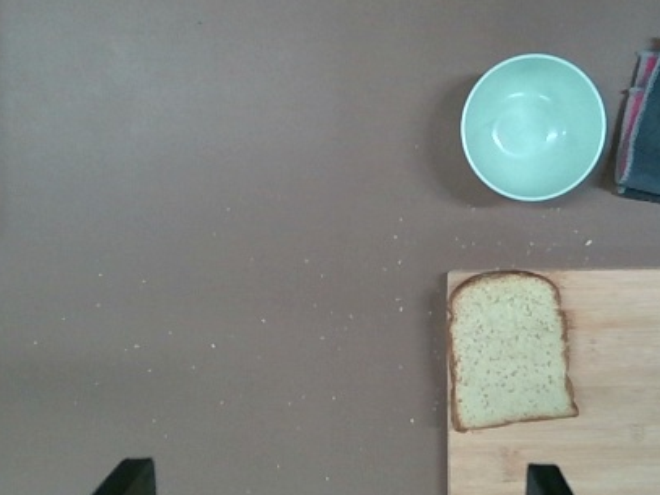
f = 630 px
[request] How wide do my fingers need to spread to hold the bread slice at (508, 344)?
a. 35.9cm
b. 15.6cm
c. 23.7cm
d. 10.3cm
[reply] d
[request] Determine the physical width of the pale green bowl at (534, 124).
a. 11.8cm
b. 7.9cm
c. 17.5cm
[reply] a
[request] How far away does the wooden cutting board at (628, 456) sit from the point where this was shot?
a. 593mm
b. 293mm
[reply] a
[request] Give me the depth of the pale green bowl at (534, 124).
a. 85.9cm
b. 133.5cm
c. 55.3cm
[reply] c
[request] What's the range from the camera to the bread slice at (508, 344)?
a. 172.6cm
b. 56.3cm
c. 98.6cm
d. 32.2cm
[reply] b
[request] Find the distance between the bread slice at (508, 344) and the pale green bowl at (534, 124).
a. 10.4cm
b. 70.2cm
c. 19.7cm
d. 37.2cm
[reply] c
